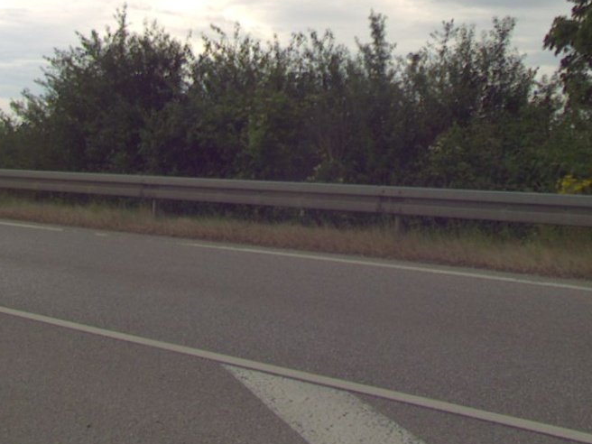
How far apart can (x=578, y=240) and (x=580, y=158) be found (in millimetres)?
1435

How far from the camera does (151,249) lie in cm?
1079

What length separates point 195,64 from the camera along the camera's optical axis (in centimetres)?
1610

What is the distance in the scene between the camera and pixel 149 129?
49.1 ft

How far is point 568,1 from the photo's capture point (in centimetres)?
3224

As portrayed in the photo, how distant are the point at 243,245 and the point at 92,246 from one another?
1.83 metres

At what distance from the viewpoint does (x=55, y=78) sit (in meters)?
18.2

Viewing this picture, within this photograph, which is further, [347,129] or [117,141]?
[117,141]

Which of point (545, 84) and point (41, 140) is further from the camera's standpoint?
point (41, 140)

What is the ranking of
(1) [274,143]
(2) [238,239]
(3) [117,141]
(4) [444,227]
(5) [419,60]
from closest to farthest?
(2) [238,239] < (4) [444,227] < (1) [274,143] < (5) [419,60] < (3) [117,141]

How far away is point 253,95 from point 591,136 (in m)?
4.96

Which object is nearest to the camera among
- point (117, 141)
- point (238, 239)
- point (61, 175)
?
point (238, 239)

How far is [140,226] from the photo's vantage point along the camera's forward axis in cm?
1254

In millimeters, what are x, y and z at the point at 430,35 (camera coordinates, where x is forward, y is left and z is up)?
(15621, -2330, 3138)

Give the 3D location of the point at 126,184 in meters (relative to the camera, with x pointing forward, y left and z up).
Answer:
(13.15, 2.50, 0.54)

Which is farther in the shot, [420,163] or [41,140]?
[41,140]

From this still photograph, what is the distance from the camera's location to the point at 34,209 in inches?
574

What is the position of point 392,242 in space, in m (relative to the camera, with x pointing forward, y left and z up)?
(10.42, -1.07, -0.20)

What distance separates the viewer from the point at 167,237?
38.7 ft

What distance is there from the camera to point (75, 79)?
17.3 metres

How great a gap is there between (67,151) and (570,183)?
9467mm

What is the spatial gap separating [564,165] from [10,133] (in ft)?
37.5

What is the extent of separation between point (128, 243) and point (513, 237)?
4674 millimetres
